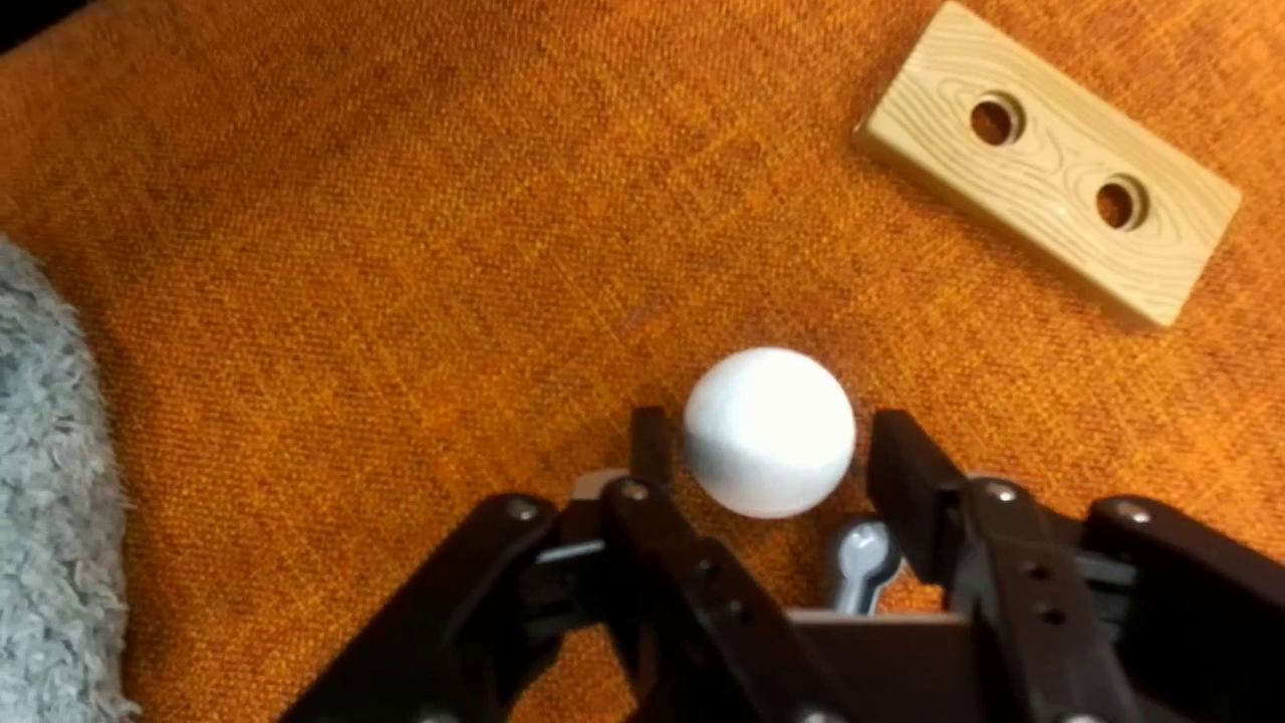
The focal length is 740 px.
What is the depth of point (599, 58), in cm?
19.2
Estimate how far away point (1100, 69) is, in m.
0.195
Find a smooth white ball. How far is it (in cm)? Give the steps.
Pixel: (770, 434)
Edges: (760, 347), (778, 518)
Size in pixels = √((778 − 760)² + (518 − 347)²) = 172 px
True size ≈ 3.7 cm
Depth = focal length × true size / size in pixels = 740 × 3.7 / 172 = 15.9 cm
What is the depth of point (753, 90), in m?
0.193
